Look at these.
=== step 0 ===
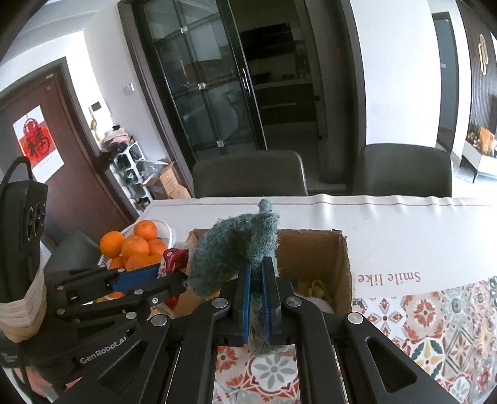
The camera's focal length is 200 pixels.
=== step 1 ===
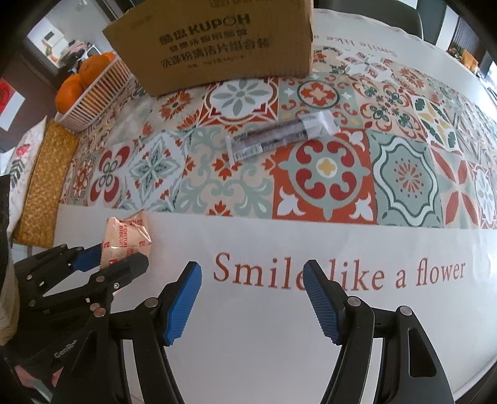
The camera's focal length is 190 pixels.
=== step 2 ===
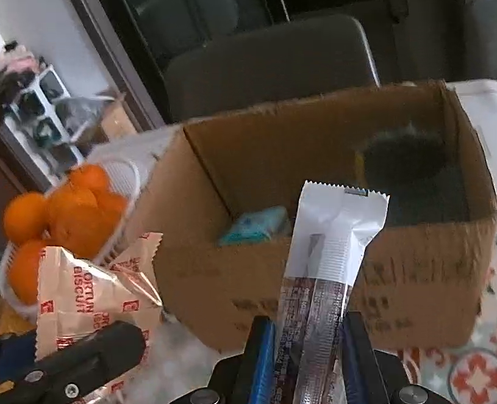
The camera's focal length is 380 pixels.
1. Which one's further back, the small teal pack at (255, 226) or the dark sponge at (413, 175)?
Seen from the camera, of the small teal pack at (255, 226) and the dark sponge at (413, 175) the further one is the small teal pack.
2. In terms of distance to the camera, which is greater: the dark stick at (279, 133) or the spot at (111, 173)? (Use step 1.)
As for the dark stick at (279, 133) and the spot at (111, 173), the farther away is the spot at (111, 173).
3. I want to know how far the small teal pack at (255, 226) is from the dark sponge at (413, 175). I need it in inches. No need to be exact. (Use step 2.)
The straight-line distance between the small teal pack at (255, 226) and the dark sponge at (413, 175) is 6 inches.
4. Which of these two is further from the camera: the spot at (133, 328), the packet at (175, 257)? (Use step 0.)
Of the spot at (133, 328) and the packet at (175, 257), the one with the larger depth is the packet at (175, 257).
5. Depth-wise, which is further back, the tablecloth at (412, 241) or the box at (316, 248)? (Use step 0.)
Of the tablecloth at (412, 241) and the box at (316, 248), the more distant from the viewpoint is the tablecloth.
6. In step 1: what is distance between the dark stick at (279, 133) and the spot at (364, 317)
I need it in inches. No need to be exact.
As the crow flies, the dark stick at (279, 133) to the spot at (364, 317) is 6 inches.
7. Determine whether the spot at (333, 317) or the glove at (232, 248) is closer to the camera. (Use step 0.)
In the depth comparison of the spot at (333, 317) and the glove at (232, 248), the closer one is the spot at (333, 317).
